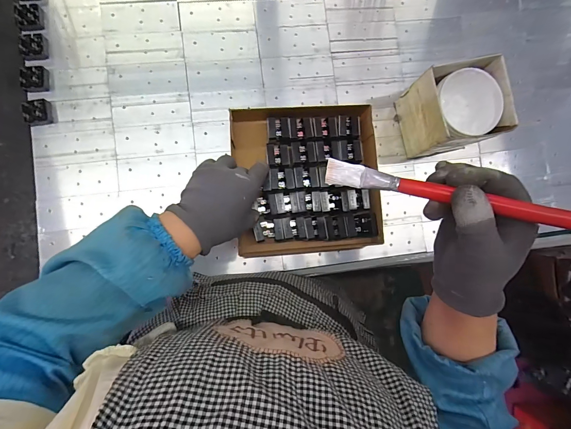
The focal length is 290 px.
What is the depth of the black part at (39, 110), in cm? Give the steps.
Edges: (21, 111), (52, 111)
Real size: about 4.7 cm
Size in the image = 52 - 21 = 31 px
Distance = focal length * real size / size in the image = 290 * 4.7 / 31 = 44.0 cm
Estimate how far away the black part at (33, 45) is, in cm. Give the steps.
Edges: (18, 46), (48, 46)
Real size: about 4.5 cm
Size in the image = 48 - 18 = 30 px
Distance = focal length * real size / size in the image = 290 * 4.5 / 30 = 43.5 cm
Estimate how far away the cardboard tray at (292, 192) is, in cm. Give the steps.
Edges: (231, 155), (376, 155)
Real size: about 22.5 cm
Size in the image = 376 - 231 = 145 px
Distance = focal length * real size / size in the image = 290 * 22.5 / 145 = 45.0 cm
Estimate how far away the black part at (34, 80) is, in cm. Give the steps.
Edges: (19, 79), (49, 79)
Real size: about 4.5 cm
Size in the image = 49 - 19 = 30 px
Distance = focal length * real size / size in the image = 290 * 4.5 / 30 = 43.5 cm
